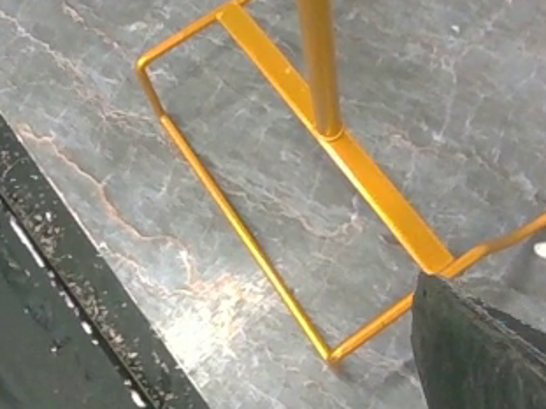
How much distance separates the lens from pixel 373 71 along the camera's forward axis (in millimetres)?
366

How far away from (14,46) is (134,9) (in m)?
0.070

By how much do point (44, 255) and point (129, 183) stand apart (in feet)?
0.177

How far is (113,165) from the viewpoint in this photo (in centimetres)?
37.0

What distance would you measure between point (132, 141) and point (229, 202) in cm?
6.2

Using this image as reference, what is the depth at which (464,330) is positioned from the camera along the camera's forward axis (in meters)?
0.123

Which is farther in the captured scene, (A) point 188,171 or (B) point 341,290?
(A) point 188,171

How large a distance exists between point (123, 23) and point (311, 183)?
0.453 ft

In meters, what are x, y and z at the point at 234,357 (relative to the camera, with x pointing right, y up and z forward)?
(-0.018, -0.066, 0.329)

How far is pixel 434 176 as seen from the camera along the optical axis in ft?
1.128

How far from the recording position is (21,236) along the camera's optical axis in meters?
0.365

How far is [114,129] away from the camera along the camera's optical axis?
377 mm

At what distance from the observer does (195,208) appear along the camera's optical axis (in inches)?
13.99

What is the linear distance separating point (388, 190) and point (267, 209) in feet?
0.236

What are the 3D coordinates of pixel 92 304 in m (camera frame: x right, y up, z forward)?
(-0.085, -0.047, 0.348)

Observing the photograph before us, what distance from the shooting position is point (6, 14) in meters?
0.412

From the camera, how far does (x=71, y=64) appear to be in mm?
395

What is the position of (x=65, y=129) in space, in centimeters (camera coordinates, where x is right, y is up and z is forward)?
(-10.7, 3.9, 38.2)

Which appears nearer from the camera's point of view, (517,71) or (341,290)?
(341,290)

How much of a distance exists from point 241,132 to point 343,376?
12.4cm
